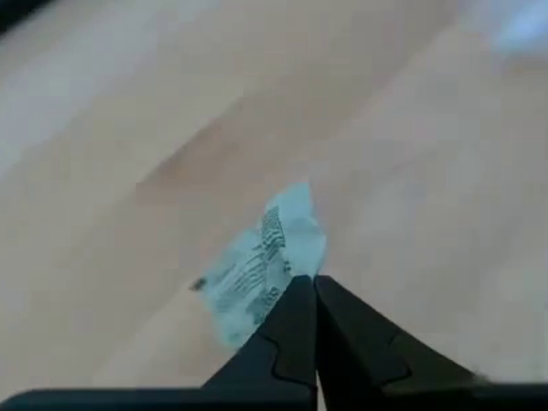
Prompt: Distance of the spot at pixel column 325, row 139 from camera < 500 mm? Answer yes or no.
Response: Yes.

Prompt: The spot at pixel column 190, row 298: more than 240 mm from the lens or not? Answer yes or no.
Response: No.

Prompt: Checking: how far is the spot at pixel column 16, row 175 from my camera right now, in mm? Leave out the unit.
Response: 194

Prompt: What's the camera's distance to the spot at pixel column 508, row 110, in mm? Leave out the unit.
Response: 214

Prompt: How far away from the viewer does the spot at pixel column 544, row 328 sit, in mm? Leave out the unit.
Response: 178

